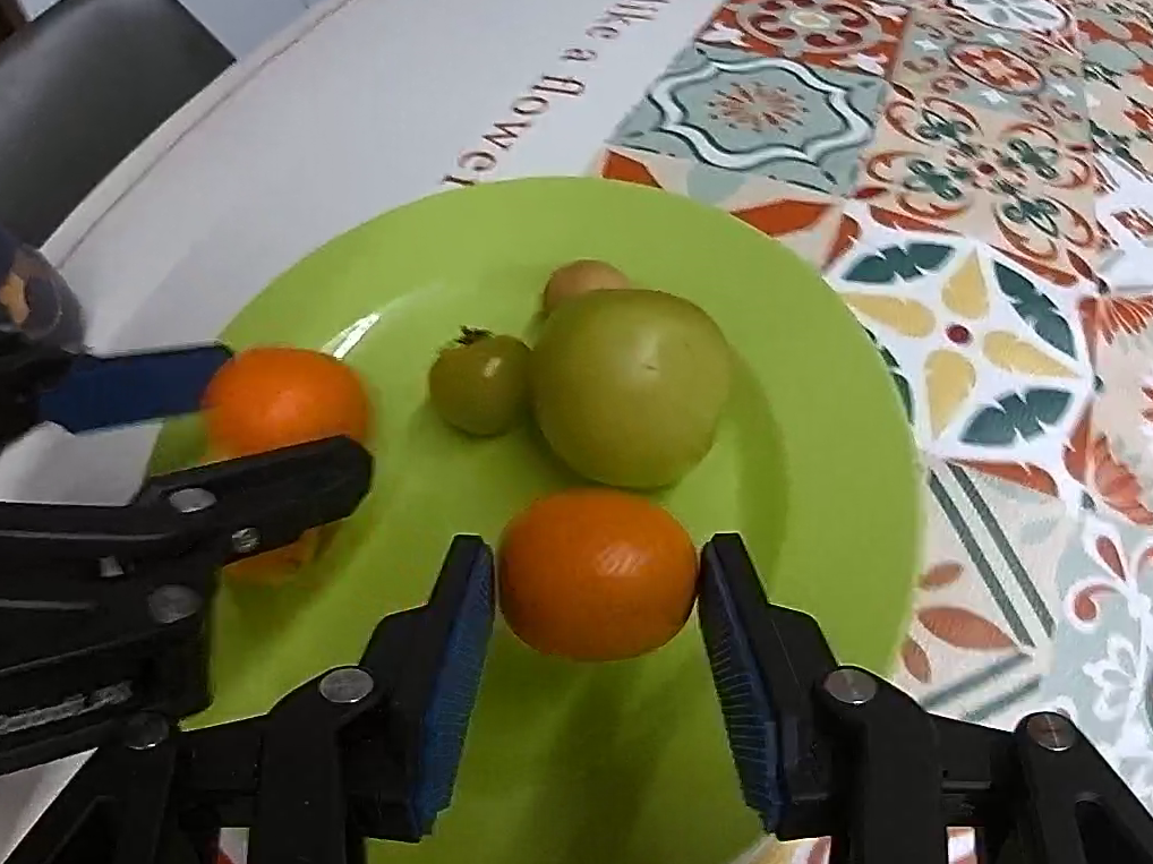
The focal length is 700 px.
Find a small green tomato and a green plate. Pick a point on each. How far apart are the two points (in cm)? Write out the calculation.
Small green tomato: at (479, 381), depth ≈ 18.1 cm
Green plate: at (813, 381), depth ≈ 17.9 cm
Difference in the image plane ≈ 8.8 cm
Depth difference = 18.1 − 17.9 = 0.2 cm
Straight-line distance = √(difference in the image plane² + depth difference²) = √(8.8² + 0.2²) = 8.8 cm
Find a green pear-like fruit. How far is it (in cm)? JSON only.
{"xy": [632, 386], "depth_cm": 15.3}
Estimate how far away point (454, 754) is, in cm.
7.8
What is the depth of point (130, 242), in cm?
30.0
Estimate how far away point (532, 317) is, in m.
0.22
